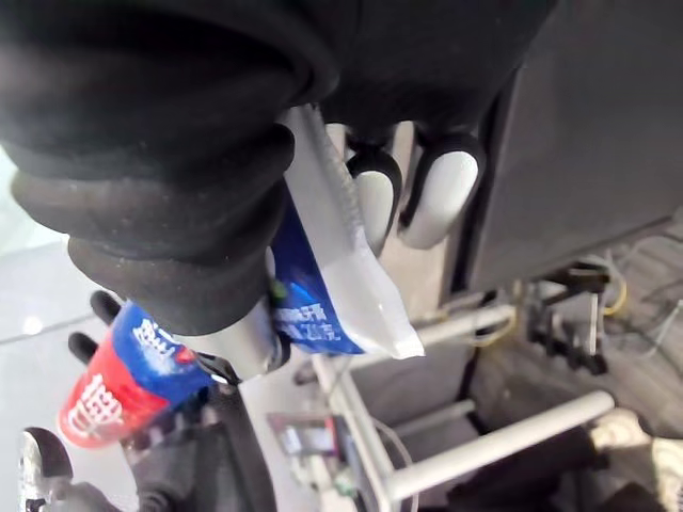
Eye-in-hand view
**how about the surface at (204,322), is it farther than 4.2 cm from the camera
True or false?**
true

**Quick one: the surface at (649,125) or the surface at (392,66), which is farther out from the camera?**
surface at (649,125)

**Is the surface at (491,222) nearer the camera than the surface at (122,357), or is it the reverse?**
surface at (122,357)

**For this image, is the surface at (47,448) less than 5 cm away from the camera? True or false?**
false

**I want to know how far the surface at (47,448) is from the surface at (392,66). In centimeters, please. Digits only.**
19.6

**What's the camera depth reading for the surface at (551,36) in centimeters? Digits only.**
19.6

